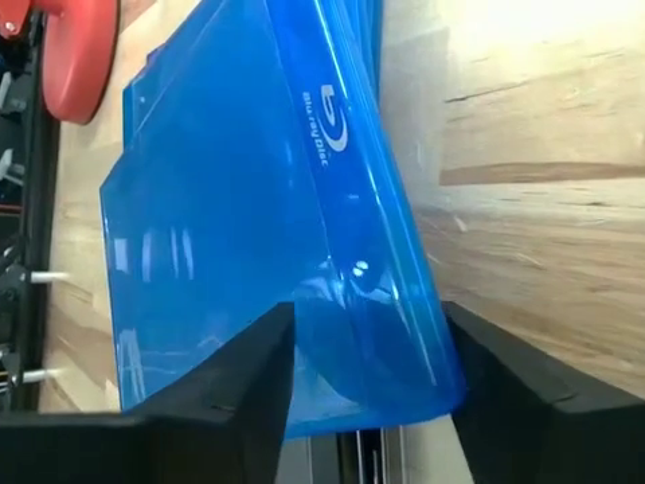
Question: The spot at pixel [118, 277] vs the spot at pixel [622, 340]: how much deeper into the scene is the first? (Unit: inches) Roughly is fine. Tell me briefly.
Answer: Depth difference is 4 in.

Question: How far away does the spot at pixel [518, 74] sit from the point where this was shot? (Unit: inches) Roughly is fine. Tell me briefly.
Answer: Approximately 4 in.

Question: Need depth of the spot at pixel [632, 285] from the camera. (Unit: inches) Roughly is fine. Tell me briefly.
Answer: It's 4 in away.

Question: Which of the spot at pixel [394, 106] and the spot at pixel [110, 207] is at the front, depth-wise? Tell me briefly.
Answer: Pretty sure it's the spot at pixel [394, 106].

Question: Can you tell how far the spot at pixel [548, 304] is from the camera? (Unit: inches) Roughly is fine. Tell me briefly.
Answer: I'd say 4 in.

